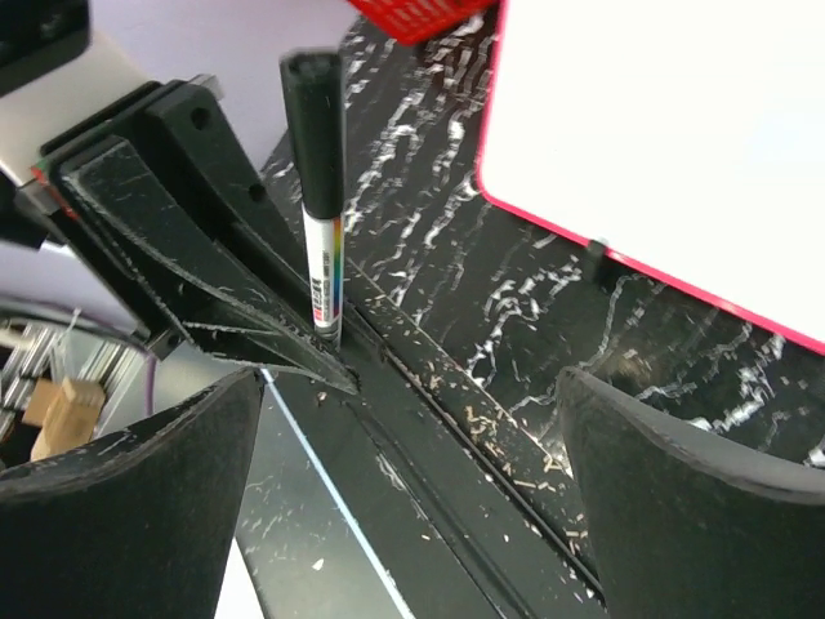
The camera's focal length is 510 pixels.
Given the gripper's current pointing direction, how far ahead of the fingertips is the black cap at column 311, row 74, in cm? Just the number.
1.2
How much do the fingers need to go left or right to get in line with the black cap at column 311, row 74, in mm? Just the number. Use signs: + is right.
-18
